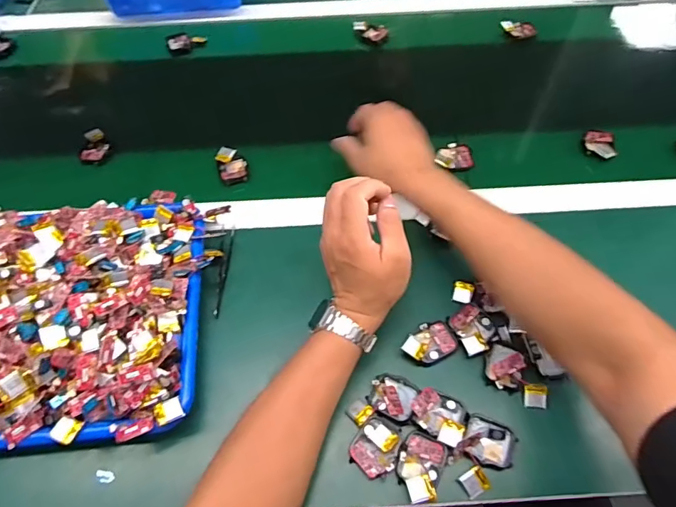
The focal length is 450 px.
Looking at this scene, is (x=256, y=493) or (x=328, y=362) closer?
(x=256, y=493)

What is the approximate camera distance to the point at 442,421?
40.3 centimetres

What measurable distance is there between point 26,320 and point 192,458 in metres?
0.20

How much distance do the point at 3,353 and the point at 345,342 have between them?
29.4 centimetres

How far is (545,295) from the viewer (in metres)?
0.37

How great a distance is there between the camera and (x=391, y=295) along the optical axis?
39.4 centimetres

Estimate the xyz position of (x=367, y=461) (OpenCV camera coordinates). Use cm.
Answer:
(2.5, 18.0, 38.6)

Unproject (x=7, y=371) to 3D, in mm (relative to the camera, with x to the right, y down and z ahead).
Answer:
(-285, 102, 385)

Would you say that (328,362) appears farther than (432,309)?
No

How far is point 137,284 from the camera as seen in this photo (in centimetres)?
41.6

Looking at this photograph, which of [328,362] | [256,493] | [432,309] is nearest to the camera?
[256,493]

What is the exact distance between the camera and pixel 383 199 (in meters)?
0.39

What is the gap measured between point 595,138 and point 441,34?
1.006 feet

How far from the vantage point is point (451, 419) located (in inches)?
15.87

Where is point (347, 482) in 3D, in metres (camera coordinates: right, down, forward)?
(0.008, 0.208, 0.406)

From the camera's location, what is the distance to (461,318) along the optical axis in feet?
1.49

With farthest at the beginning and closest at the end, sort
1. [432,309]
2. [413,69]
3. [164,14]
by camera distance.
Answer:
1. [413,69]
2. [164,14]
3. [432,309]

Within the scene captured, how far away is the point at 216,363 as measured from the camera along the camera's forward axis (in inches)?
18.10

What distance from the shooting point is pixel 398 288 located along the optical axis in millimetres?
394

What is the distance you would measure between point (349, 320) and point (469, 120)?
940mm

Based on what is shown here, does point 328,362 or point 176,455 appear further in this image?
point 176,455

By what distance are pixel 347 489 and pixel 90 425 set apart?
23.3 centimetres

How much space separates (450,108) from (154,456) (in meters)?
1.08
